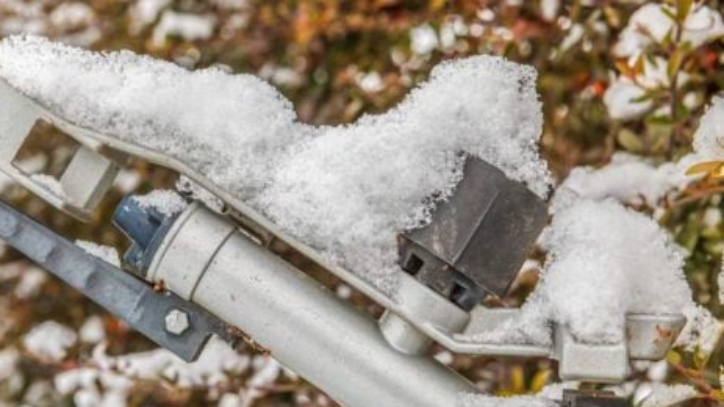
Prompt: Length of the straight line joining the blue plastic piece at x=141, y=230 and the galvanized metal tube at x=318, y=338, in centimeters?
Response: 8.8 cm

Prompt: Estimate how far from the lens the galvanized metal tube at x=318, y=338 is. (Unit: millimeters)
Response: 610 mm

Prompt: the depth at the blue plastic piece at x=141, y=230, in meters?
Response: 0.632 m

